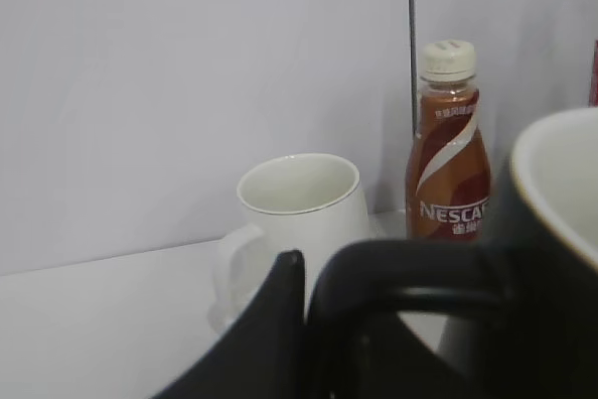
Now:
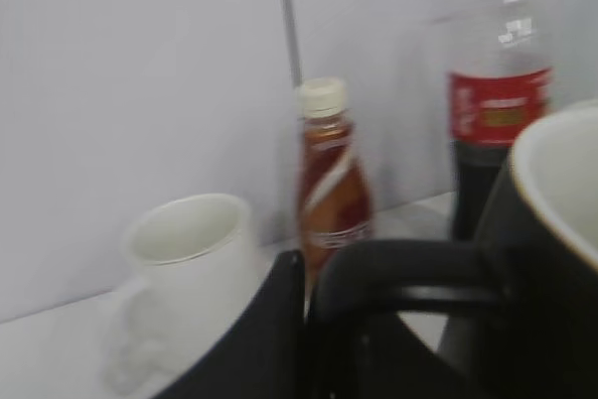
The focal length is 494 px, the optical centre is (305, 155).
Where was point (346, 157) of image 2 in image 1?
[469, 127]
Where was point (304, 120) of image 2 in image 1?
[427, 83]
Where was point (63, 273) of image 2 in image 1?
[175, 217]
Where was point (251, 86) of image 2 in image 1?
[368, 48]
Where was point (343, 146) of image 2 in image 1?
[467, 115]
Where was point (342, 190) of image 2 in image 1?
[461, 162]
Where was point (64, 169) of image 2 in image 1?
[184, 118]
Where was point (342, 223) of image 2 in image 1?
[459, 197]
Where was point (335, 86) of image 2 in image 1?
[464, 48]
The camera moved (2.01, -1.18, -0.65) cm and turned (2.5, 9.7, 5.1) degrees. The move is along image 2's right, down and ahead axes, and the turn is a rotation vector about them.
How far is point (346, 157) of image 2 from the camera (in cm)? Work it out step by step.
Same point in image 1: (469, 127)
Lens distortion: small
Without the rotation = (469, 127) rotated by (-2.5, -9.7, -5.1) degrees = (378, 139)
Parallax in x = 378 − 346 = 32 px
Pixels from centre = 378 − 305 = 73 px
Depth = (focal length × move right − pixels from centre × move ahead) / parallax = (494 × 2.01 − 73 × (-0.65)) / 32 = (992.94 − (-47.45)) / 32 = 1040.39 / 32 = 32.5 cm
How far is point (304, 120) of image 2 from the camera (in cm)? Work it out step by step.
Same point in image 1: (427, 83)
Lens distortion: small
Without the rotation = (427, 83) rotated by (-2.5, -9.7, -5.1) degrees = (335, 100)
Parallax in x = 335 − 304 = 31 px
Pixels from centre = 335 − 305 = 30 px
Depth = (focal length × move right − pixels from centre × move ahead) / parallax = (494 × 2.01 − 30 × (-0.65)) / 31 = (992.94 − (-19.5)) / 31 = 1012.44 / 31 = 32.7 cm
